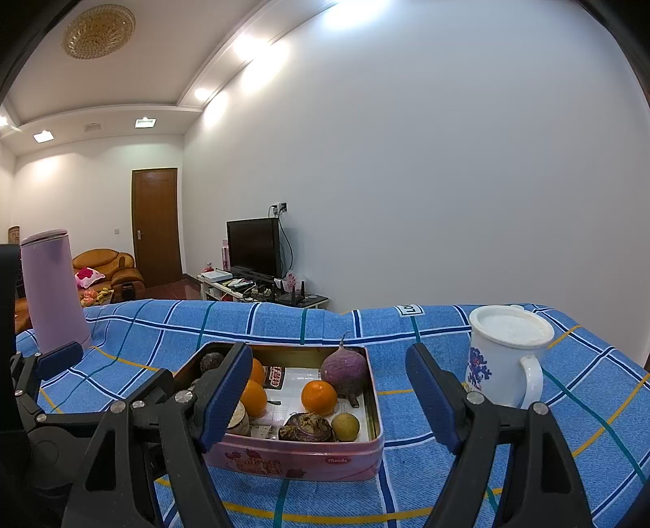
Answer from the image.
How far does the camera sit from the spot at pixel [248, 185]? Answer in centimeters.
215.0
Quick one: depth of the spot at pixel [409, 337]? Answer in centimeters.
30.9
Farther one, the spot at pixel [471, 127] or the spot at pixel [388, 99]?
spot at pixel [388, 99]
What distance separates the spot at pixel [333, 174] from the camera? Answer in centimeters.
147.8
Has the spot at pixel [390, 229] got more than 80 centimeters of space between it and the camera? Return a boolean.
true
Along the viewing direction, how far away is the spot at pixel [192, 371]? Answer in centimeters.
24.2
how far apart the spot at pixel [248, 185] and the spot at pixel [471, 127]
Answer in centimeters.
192.0
